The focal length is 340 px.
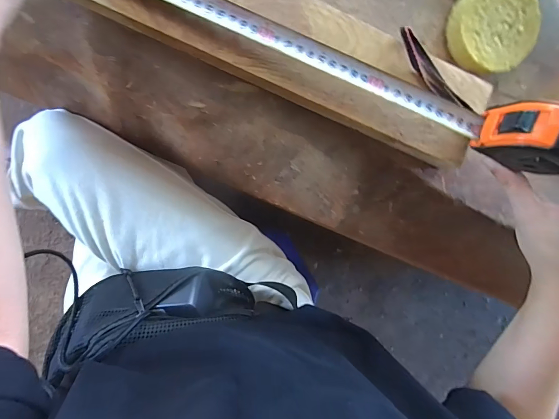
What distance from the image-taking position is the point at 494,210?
36.2cm

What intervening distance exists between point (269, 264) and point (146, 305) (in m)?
0.164

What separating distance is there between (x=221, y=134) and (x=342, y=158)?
0.135 meters

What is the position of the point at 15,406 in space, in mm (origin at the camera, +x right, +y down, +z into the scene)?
(-171, 127, 213)

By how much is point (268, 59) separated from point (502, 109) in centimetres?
19.2

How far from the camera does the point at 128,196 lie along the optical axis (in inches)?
14.77

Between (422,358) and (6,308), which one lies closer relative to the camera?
(6,308)

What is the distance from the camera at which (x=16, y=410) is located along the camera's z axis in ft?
0.694

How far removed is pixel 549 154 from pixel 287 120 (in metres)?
0.204

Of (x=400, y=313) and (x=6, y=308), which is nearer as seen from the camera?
(x=6, y=308)

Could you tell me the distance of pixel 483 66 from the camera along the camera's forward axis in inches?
12.61

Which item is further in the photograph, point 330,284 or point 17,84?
point 330,284

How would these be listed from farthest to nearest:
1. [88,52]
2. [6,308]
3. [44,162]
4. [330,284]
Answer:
[330,284] > [44,162] > [88,52] > [6,308]

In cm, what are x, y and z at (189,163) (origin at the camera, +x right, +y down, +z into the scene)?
(-12.1, -6.3, 43.4)

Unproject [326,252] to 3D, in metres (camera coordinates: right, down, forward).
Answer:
(0.136, 0.128, 1.073)

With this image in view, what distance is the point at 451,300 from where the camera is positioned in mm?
1009

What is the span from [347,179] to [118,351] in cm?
27.8

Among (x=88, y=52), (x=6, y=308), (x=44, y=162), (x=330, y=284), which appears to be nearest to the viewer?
(x=6, y=308)

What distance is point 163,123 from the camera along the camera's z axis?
0.385 m

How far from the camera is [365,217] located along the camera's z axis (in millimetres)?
400

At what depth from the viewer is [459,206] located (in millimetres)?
355

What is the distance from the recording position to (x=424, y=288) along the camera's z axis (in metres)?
1.034

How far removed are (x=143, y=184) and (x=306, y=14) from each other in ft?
0.828
